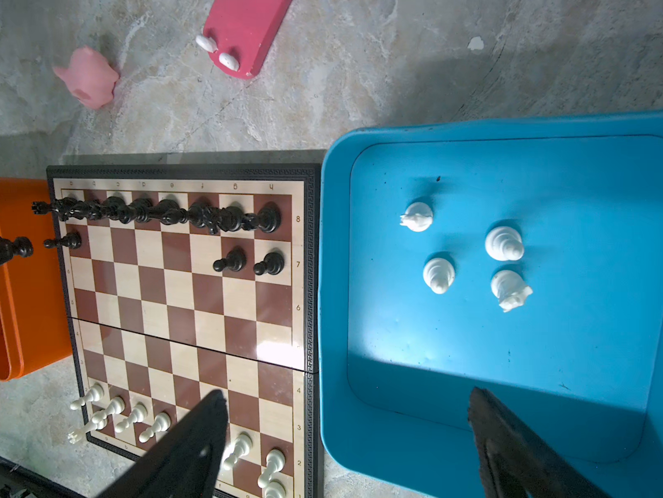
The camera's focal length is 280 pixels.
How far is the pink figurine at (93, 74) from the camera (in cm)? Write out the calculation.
Actual size ≈ 3.8 cm
Endpoints: (71, 93), (108, 63)
Size in the image = √((108 − 71)² + (93 − 63)²) = 48 px
Depth = focal length × actual size ÷ size in the image = 280 × 3.8 ÷ 48 = 22.2 cm
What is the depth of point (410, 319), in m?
0.198
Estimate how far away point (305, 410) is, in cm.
22.0
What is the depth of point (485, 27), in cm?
16.4
